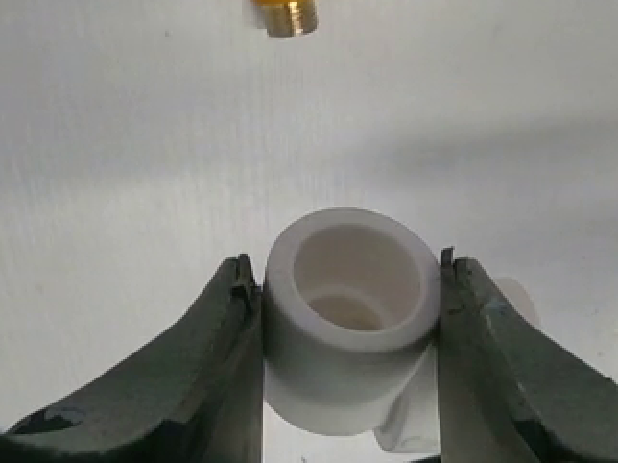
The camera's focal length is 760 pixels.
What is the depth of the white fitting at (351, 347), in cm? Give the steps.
Real span ~ 4.3 cm
Edges: (351, 210), (351, 433)
Span in pixels = 433 - 210 = 223 px
Depth = focal length * real span / span in pixels = 760 * 4.3 / 223 = 14.7 cm
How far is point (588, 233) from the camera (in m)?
0.386
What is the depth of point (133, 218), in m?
0.307
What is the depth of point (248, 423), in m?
0.108
